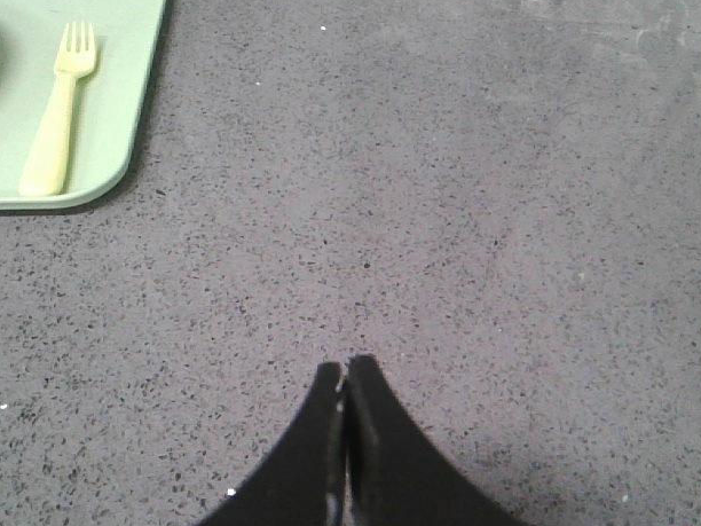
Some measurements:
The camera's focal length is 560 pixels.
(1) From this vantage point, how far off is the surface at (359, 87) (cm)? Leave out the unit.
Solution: 38.3
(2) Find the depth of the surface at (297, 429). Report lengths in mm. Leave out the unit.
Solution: 87
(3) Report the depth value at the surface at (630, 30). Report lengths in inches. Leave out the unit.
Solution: 17.4
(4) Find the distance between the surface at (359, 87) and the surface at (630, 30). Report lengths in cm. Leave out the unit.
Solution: 22.9
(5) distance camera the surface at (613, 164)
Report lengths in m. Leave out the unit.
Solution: 0.352
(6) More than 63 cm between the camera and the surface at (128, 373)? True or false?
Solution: False.
